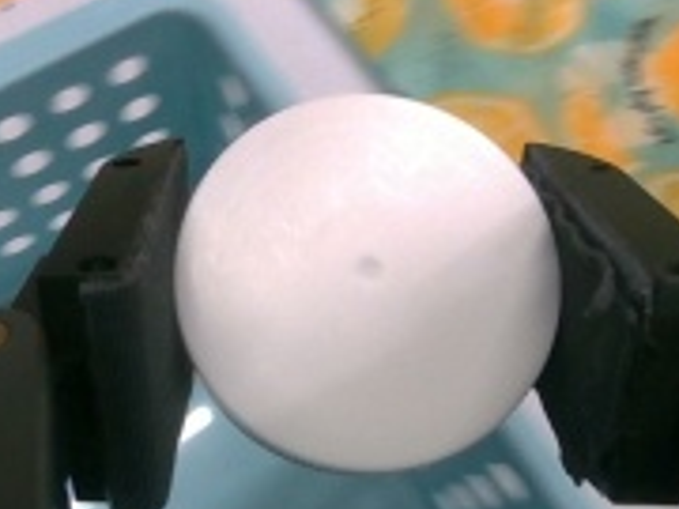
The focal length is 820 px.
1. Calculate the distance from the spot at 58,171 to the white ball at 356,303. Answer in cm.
14.5
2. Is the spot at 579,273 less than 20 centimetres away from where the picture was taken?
yes
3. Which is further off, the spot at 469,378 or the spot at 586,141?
spot at 586,141
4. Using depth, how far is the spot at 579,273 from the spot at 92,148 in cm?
14.7
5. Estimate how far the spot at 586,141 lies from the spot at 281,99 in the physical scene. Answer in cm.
13.0
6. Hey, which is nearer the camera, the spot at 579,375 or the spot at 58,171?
spot at 579,375
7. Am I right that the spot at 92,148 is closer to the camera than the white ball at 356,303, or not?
no
